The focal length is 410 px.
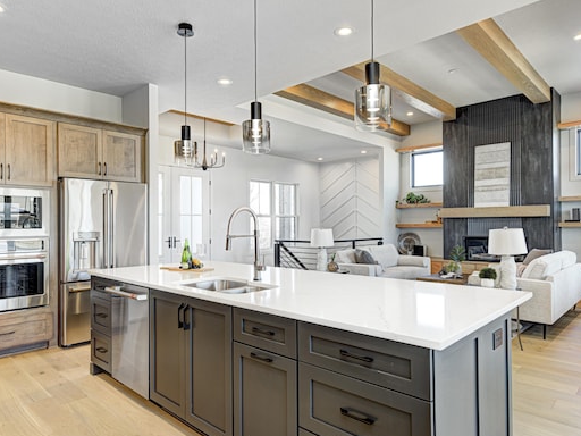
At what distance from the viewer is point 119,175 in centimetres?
443

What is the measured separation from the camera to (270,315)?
183 centimetres

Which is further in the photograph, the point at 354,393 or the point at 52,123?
the point at 52,123

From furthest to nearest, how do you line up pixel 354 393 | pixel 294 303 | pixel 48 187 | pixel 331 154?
pixel 331 154, pixel 48 187, pixel 294 303, pixel 354 393

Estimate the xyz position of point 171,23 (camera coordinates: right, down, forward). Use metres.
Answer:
(-0.92, -1.50, 3.15)

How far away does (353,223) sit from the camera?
10.2 meters

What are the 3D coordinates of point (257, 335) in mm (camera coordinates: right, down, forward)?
(-158, 552, 1900)

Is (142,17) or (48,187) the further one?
(48,187)

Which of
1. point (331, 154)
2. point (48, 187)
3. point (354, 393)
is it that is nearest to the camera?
point (354, 393)

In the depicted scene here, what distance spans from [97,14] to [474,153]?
6895 millimetres

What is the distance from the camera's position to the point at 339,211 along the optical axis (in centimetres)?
1044

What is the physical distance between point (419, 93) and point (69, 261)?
5484 millimetres

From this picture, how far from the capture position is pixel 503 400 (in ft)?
6.23

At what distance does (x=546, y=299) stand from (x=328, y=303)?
10.9 feet

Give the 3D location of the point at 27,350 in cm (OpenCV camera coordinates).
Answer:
(-251, 126, 384)

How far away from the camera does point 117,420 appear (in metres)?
2.48

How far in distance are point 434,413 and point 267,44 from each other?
10.4 ft

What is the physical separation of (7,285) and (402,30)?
13.4 feet

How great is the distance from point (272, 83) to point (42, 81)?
96.4 inches

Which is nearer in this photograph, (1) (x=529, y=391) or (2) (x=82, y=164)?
(1) (x=529, y=391)

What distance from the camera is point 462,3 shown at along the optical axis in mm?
2886

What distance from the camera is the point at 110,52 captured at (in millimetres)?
3655

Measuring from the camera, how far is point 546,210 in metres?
6.80
